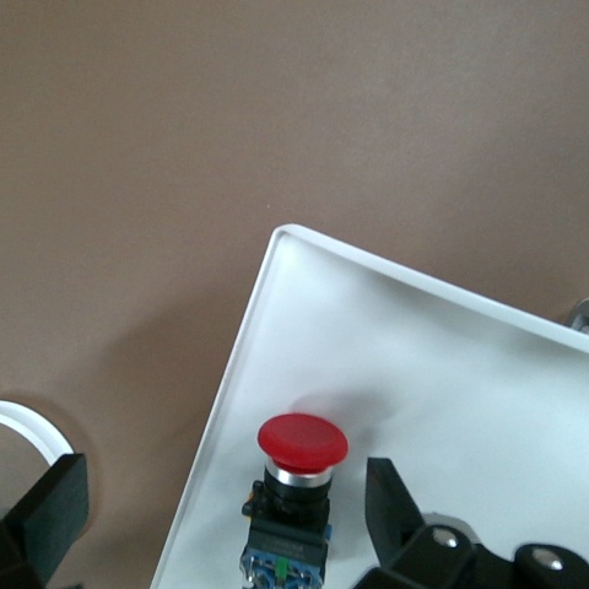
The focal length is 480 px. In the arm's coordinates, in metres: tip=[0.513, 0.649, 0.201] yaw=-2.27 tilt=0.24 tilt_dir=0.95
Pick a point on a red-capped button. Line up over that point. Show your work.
Red-capped button: at (301, 442)
Where the gripper would land: (261, 418)
Gap right in the picture ≈ 0.019 m
Gap up in the picture ≈ -0.004 m
Picture right, in the arm's axes = (cos(yaw), sin(yaw)) = (cos(-2.27), sin(-2.27)) = (-0.644, -0.765)
Picture up, in the arm's axes = (-sin(yaw), cos(yaw)) = (0.765, -0.644)
Move = gap right × picture right + gap up × picture up = 0.019 × (-0.644, -0.765) + (-0.004) × (0.765, -0.644) = (-0.015, -0.012) m
New position = tip + move = (0.513, 0.649) + (-0.015, -0.012) = (0.498, 0.637) m
Length of the move = √((-0.015)² + (-0.012)²) = 0.019 m
Lined up before the move (within 0.02 m)? 0.019 < 0.02, so yes
